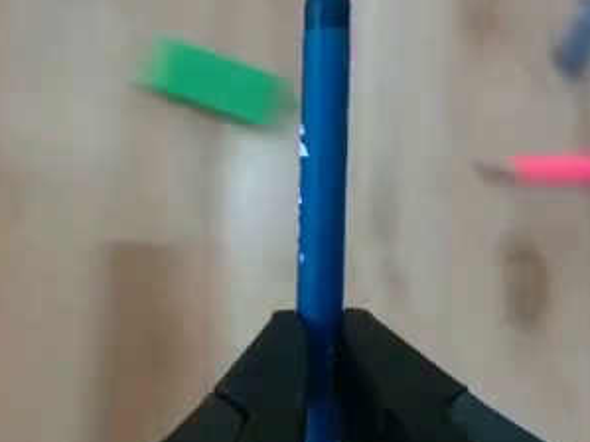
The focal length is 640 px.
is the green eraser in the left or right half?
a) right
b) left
b) left
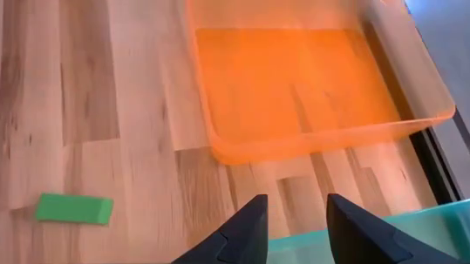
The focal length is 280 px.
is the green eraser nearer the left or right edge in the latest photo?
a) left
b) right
a) left
